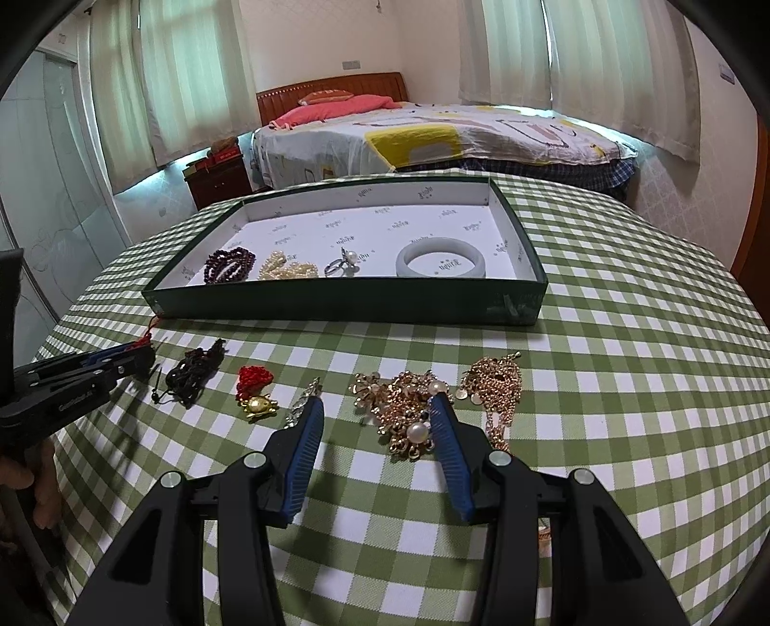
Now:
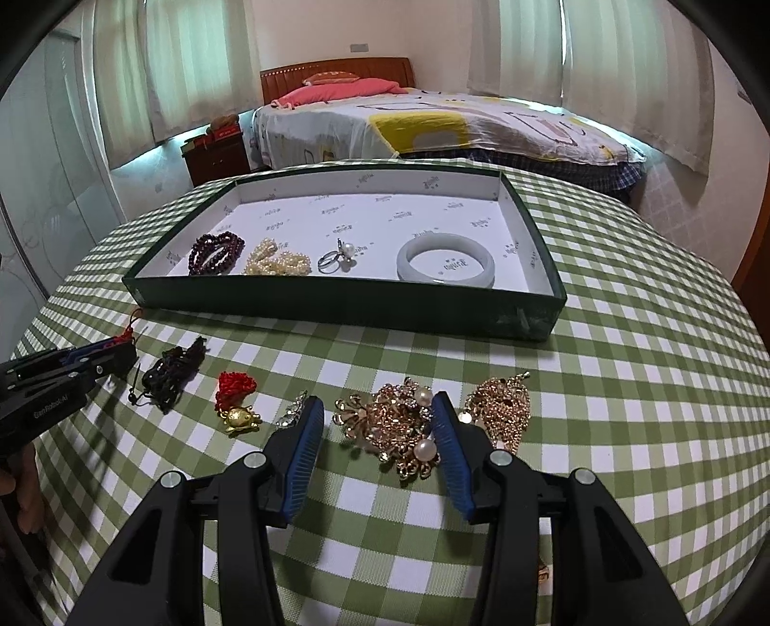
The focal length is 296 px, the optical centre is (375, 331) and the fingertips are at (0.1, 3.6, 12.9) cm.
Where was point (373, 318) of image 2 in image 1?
[376, 314]
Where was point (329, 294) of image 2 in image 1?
[335, 294]
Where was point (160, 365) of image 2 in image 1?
[183, 365]
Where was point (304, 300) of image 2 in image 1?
[313, 302]
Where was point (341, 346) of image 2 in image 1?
[349, 340]
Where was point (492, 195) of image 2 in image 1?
[483, 200]
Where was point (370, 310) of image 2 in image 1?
[373, 307]
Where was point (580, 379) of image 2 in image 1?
[570, 356]
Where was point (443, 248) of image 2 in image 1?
[438, 251]
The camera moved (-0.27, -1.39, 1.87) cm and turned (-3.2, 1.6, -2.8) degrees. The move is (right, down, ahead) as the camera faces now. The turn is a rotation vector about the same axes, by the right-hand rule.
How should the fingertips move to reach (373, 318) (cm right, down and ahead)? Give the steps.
Match in image 1: (376, 314)
Lens distortion: small
With the camera's turn undone = (376, 314) rotated by (3.2, -1.6, 2.8) degrees = (369, 297)
Shift in y = 297 - 318 = -21 px
Pixels from centre = 297 - 331 = -34 px
Depth = (focal length × move down - pixels from centre × move ahead) / shift = (296 × (-1.39) - (-34) × 1.87) / (-21) = (-411.44 - (-63.58)) / (-21) = -347.86 / (-21) = 16.6 cm
Right of the camera = (x - centre x) × depth / focal length = (373 - 375) × 16.6 / 296 = -0.1 cm
Down from the camera = (y - centre y) × depth / focal length = (318 - 331) × 16.6 / 296 = -0.7 cm
Offset = (right, down, depth) - fingertips = (-0.1, -0.7, 16.6) - (0.1, 3.6, 12.9) = (-0.2, -4.3, 3.7) cm
Between the fingers? no
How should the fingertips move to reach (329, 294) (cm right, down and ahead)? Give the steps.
Match in image 1: (335, 294)
Lens distortion: small
With the camera's turn undone = (335, 294) rotated by (3.2, -1.6, 2.8) degrees = (328, 275)
Shift in y = 275 - 294 = -19 px
Pixels from centre = 275 - 331 = -56 px
Depth = (focal length × move down - pixels from centre × move ahead) / shift = (296 × (-1.39) - (-56) × 1.87) / (-19) = (-411.44 - (-104.72)) / (-19) = -306.72 / (-19) = 16.1 cm
Right of the camera = (x - centre x) × depth / focal length = (329 - 375) × 16.1 / 296 = -2.5 cm
Down from the camera = (y - centre y) × depth / focal length = (294 - 331) × 16.1 / 296 = -2.0 cm
Offset = (right, down, depth) - fingertips = (-2.5, -2.0, 16.1) - (0.1, 3.6, 12.9) = (-2.6, -5.6, 3.2) cm
Between the fingers? no
